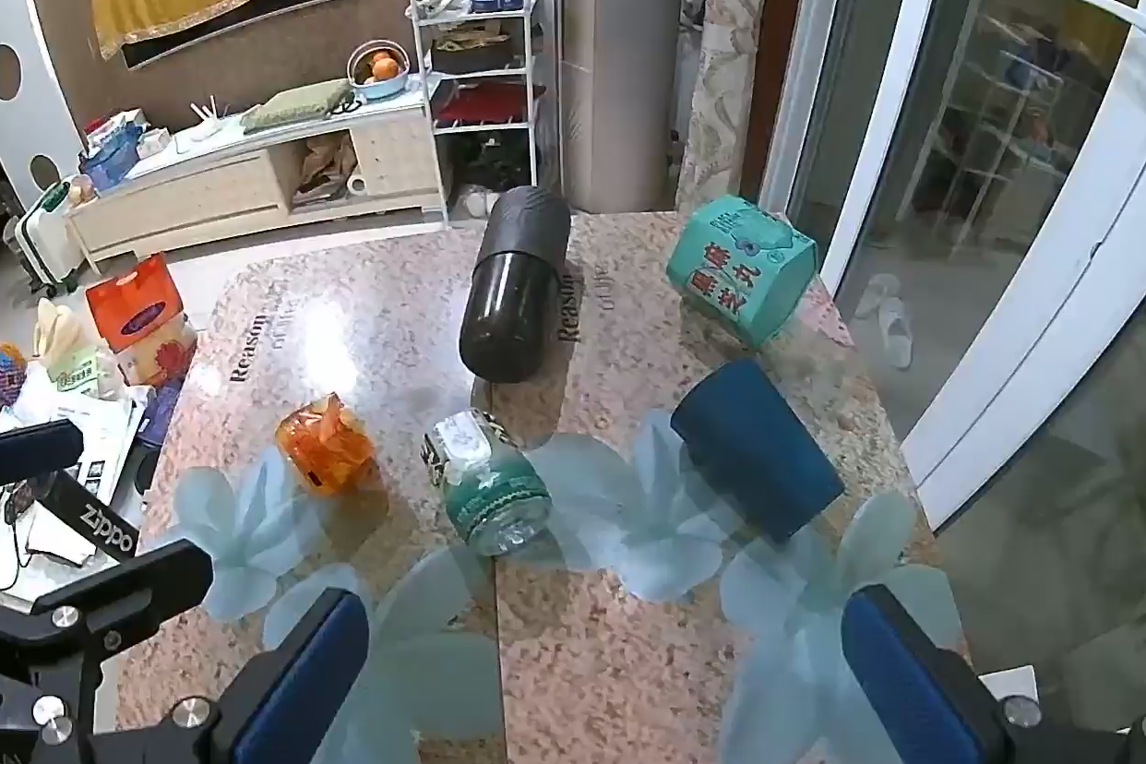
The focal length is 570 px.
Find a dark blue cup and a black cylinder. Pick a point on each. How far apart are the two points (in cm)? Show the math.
Dark blue cup: pixel (756, 447), depth ≈ 35.5 cm
Black cylinder: pixel (511, 291), depth ≈ 42.0 cm
Offset across the image ≈ 20.5 cm
Depth offset = 42.0 - 35.5 = 6.5 cm
Total distance = √(offset across the image² + depth offset²) = √(20.5² + 6.5²) = 21.5 cm
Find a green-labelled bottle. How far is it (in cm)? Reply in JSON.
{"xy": [493, 484], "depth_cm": 33.1}
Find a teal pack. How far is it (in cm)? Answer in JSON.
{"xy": [742, 268], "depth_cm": 41.7}
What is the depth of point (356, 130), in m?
1.498
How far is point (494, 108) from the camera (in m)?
1.512
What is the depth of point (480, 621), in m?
0.347
